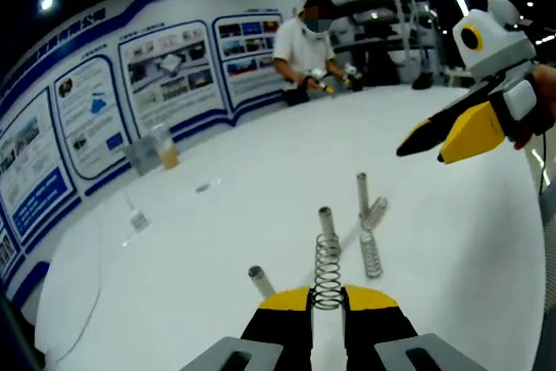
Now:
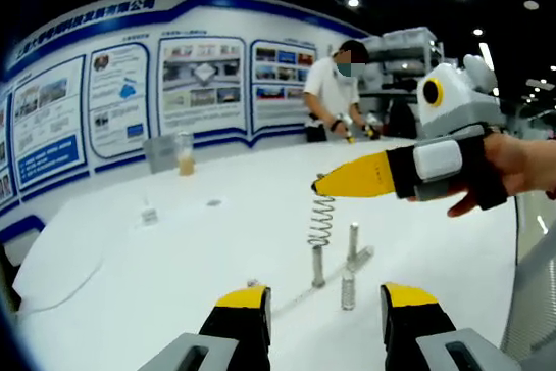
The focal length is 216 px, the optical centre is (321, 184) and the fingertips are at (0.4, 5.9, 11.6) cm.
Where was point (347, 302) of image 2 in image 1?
[372, 269]
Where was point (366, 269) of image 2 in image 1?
[384, 224]
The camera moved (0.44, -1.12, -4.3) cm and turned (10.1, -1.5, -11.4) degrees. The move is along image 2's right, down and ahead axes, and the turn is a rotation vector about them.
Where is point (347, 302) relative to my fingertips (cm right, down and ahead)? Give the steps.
Same point in image 1: (372, 269)
Lens distortion: too large to triangulate
Depth ≈ 21.7 cm
Right of the camera ≈ 3.0 cm
Down from the camera ≈ 13.3 cm
From the fingertips = (right, down, depth) - fingertips = (3.0, 13.3, 21.7) - (0.4, 5.9, 11.6) = (2.6, 7.4, 10.1) cm
Between the fingers? no
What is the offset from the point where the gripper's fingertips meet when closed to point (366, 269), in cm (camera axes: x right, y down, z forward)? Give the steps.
Same point in image 1: (384, 224)
Lens distortion: too large to triangulate
Depth ≈ 27.8 cm
Right of the camera ≈ 6.3 cm
Down from the camera ≈ 11.7 cm
From the fingertips = (right, down, depth) - fingertips = (6.3, 11.7, 27.8) - (0.4, 5.9, 11.6) = (5.9, 5.8, 16.2) cm
Between the fingers? no
